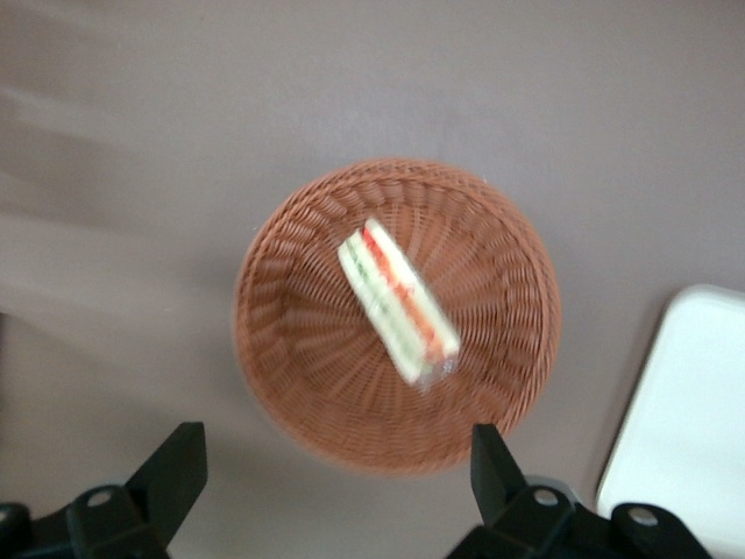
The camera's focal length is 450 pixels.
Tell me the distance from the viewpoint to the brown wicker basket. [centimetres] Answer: About 45.4 centimeters
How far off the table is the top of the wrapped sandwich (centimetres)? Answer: About 13.2 centimeters
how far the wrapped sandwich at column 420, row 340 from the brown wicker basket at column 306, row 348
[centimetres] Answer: About 15.7 centimeters
